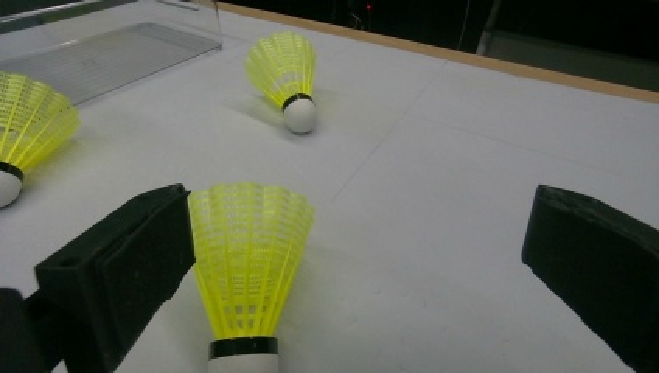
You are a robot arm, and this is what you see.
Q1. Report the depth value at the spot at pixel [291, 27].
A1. Estimated at 47.0 cm.

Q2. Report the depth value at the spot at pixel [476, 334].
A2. Estimated at 15.5 cm.

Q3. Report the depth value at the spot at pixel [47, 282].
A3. Estimated at 5.3 cm.

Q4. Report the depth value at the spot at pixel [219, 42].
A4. Estimated at 39.9 cm.

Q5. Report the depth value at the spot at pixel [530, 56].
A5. Estimated at 134.5 cm.

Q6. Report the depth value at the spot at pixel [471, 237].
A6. Estimated at 19.9 cm.

